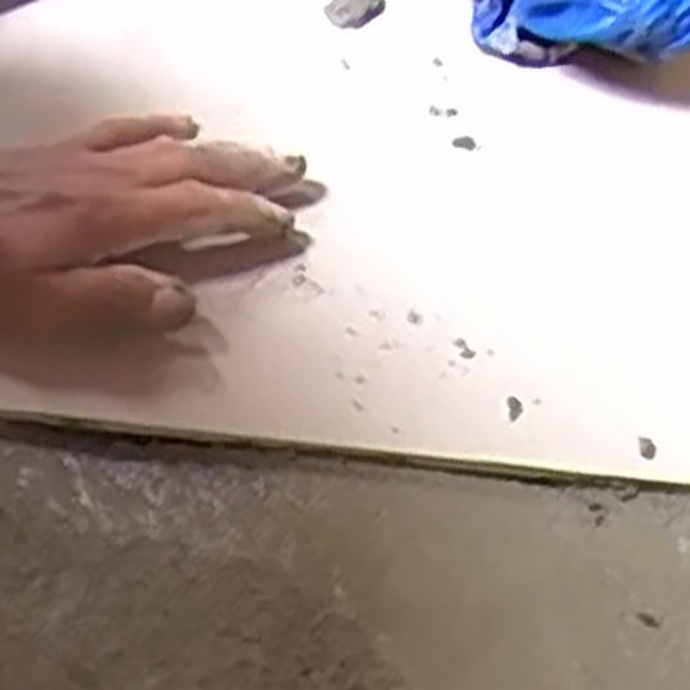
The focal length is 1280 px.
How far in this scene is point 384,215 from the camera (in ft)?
1.794

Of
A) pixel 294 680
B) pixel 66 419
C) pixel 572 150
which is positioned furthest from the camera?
pixel 572 150

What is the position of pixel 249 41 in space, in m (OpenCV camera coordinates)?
(-0.047, -0.147, 0.615)

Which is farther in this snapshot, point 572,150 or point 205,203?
point 572,150

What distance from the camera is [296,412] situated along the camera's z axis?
0.474 meters

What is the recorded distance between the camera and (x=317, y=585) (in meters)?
0.433

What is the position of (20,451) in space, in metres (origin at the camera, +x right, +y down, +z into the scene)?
(-0.114, 0.037, 0.463)

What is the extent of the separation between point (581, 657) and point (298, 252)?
0.197 meters

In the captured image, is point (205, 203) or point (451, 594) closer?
point (451, 594)

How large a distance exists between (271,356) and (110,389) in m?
0.061

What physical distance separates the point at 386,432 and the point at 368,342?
43 mm

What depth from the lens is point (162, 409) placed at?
47.4 cm

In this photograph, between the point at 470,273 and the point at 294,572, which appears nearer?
the point at 294,572

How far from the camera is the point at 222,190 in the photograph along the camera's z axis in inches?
19.54

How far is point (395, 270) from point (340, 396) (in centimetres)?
6.7

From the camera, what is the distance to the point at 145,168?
51.7 cm

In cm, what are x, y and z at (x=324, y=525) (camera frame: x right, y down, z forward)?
(-0.7, 6.3, 45.3)

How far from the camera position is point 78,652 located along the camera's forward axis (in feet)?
1.371

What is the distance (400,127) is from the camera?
23.10 inches

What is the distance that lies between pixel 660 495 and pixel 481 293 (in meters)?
0.109

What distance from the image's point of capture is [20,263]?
0.469m

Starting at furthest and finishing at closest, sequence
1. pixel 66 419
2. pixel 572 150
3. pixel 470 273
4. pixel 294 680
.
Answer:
pixel 572 150
pixel 470 273
pixel 66 419
pixel 294 680

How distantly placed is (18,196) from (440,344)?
0.554 ft
